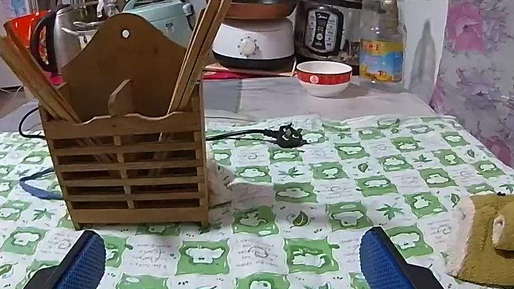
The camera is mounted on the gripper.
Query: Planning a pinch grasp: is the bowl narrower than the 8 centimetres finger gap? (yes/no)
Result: no
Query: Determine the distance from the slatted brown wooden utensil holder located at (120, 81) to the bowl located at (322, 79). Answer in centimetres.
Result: Between the slatted brown wooden utensil holder located at (120, 81) and the bowl located at (322, 79), the distance is 45.5 centimetres.
